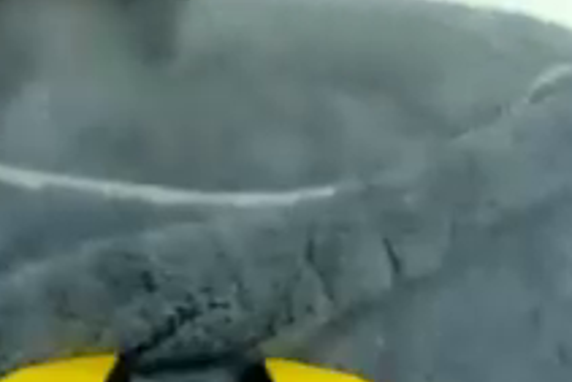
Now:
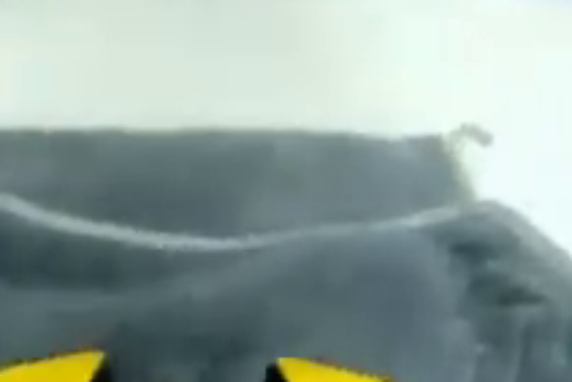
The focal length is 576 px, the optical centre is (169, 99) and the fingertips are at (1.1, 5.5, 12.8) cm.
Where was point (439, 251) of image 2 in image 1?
out of view
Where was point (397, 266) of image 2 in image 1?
out of view
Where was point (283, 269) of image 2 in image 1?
[507, 122]
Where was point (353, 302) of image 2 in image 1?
out of view
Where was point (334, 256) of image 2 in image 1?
[561, 103]
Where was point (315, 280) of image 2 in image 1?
[542, 131]
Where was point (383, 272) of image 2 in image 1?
out of view
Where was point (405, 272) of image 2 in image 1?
out of view
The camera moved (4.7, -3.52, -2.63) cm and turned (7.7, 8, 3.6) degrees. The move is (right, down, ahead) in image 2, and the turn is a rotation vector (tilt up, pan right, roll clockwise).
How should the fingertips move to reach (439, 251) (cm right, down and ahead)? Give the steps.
Match in image 1: out of view, so can't triangulate
Depth ≈ 19.6 cm
Right of the camera ≈ 10.2 cm
Down from the camera ≈ 5.8 cm
Offset = (right, down, depth) − fingertips = (10.2, 5.8, 19.6) − (1.1, 5.5, 12.8) = (9.1, 0.3, 6.8) cm
Would closing now pinch that exact spot? no
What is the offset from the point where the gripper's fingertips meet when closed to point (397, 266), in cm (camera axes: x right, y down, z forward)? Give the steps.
Match in image 1: out of view, so can't triangulate
Depth ≈ 19.4 cm
Right of the camera ≈ 8.4 cm
Down from the camera ≈ 6.2 cm
Offset = (right, down, depth) − fingertips = (8.4, 6.2, 19.4) − (1.1, 5.5, 12.8) = (7.3, 0.7, 6.6) cm
Would closing now pinch that exact spot? no
